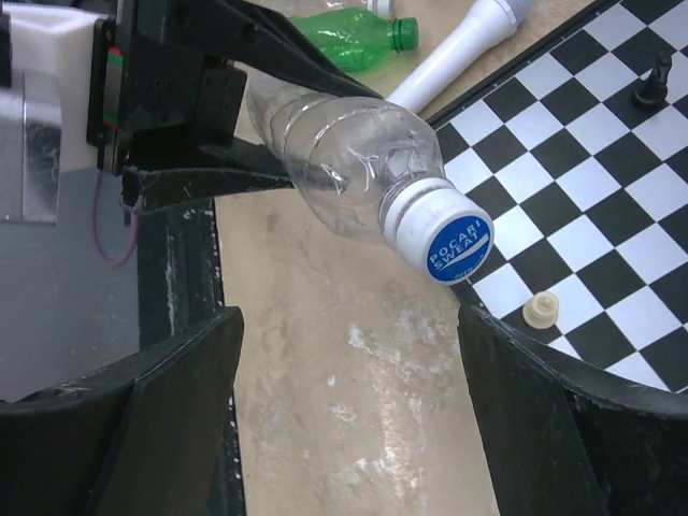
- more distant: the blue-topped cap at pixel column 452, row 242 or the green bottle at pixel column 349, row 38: green bottle
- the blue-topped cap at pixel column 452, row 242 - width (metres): 0.036
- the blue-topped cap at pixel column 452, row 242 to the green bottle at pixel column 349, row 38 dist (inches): 15.2
